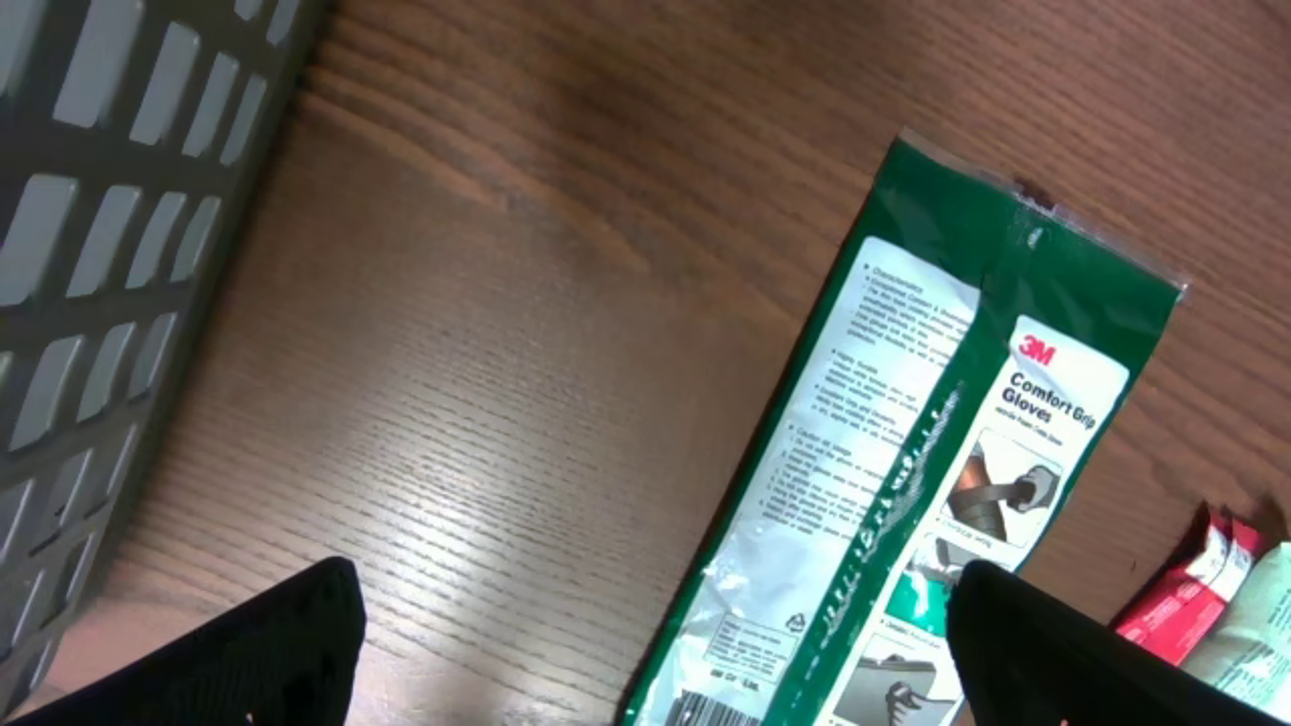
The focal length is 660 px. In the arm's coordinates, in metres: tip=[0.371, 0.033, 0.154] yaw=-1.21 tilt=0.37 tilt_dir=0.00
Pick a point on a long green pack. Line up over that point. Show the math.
Long green pack: at (979, 339)
Going straight down, the gripper lands at: (590, 406)
Error right in the picture: about 0.149 m
Error up in the picture: about 0.027 m
Picture right, in the arm's axes = (cos(yaw), sin(yaw)) = (cos(-1.21), sin(-1.21)) = (0.353, -0.936)
Picture up, in the arm's axes = (-sin(yaw), cos(yaw)) = (0.936, 0.353)
Move = error right * picture right + error up * picture up = 0.149 * (0.353, -0.936) + 0.027 * (0.936, 0.353) = (0.078, -0.130) m
Target = tip + move = (0.371, 0.033) + (0.078, -0.130) = (0.449, -0.097) m
Length of the move = sqrt(0.078^2 + (-0.130)^2) = 0.152 m
Already lined up (within 0.02 m)? 0.152 >= 0.02, so no
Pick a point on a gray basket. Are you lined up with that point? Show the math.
Gray basket: at (146, 81)
Going straight down, the gripper lands at: (590, 406)
Error right in the picture: about -0.098 m
Error up in the picture: about 0.086 m
Picture right, in the arm's axes = (cos(yaw), sin(yaw)) = (cos(-1.21), sin(-1.21)) = (0.353, -0.936)
Picture up, in the arm's axes = (-sin(yaw), cos(yaw)) = (0.936, 0.353)
Move = error right * picture right + error up * picture up = -0.098 * (0.353, -0.936) + 0.086 * (0.936, 0.353) = (0.046, 0.122) m
Target = tip + move = (0.371, 0.033) + (0.046, 0.122) = (0.417, 0.155) m
Length of the move = sqrt(0.046^2 + 0.122^2) = 0.130 m
Lined up (within 0.02 m)? 0.130 >= 0.02, so no
